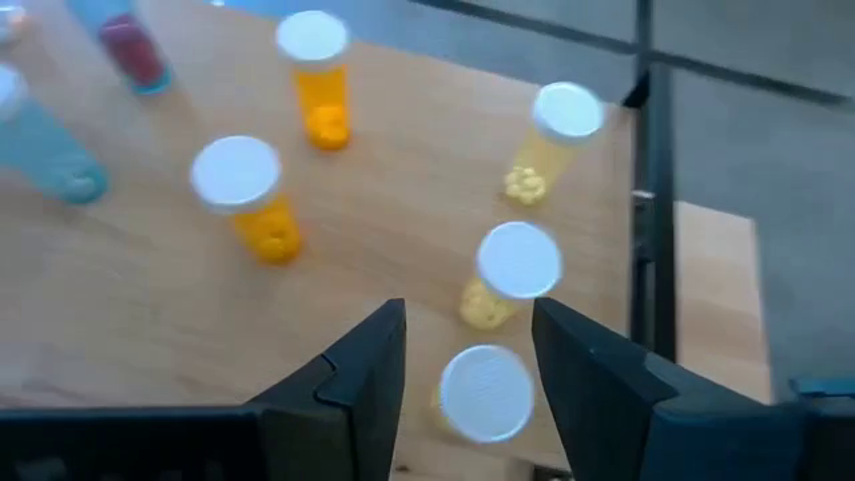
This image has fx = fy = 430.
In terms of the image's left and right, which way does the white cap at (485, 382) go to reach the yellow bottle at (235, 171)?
Left
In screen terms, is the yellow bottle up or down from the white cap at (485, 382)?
Up
